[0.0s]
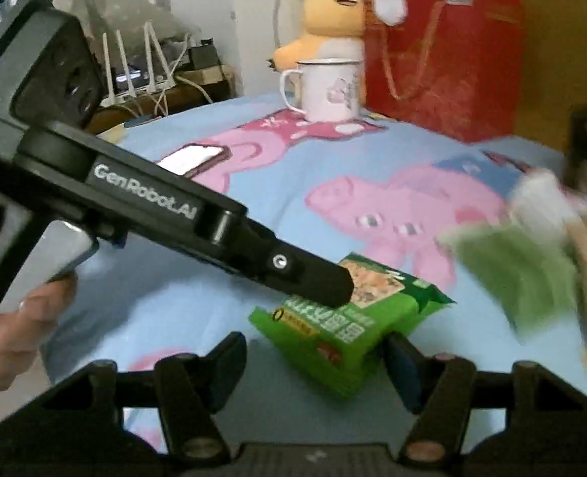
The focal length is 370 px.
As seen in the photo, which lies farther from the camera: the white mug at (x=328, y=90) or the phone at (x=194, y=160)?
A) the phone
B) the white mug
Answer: B
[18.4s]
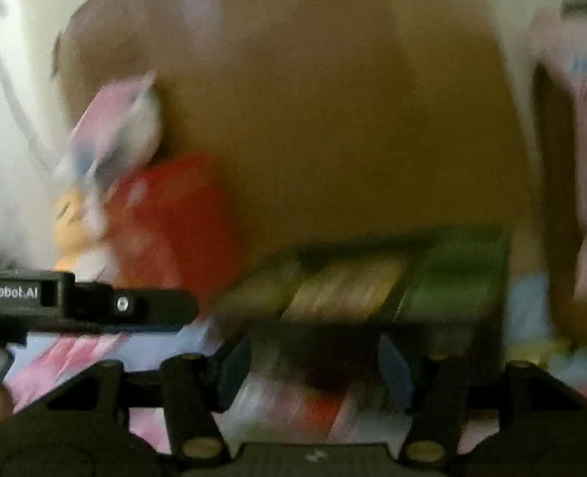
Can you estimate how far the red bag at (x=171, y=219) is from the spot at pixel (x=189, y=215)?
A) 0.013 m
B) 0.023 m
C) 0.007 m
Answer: B
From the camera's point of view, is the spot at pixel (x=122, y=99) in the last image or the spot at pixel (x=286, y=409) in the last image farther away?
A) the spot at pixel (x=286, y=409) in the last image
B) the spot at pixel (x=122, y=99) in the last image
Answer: B
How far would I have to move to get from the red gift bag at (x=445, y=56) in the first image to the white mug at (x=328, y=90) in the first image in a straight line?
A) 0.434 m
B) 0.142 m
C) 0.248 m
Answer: B
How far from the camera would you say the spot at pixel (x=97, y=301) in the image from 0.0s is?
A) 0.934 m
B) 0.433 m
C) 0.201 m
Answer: C
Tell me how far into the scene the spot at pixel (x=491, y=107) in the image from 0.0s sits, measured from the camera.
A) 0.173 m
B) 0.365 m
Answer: B
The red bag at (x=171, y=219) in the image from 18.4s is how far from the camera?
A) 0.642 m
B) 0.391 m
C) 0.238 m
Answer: B
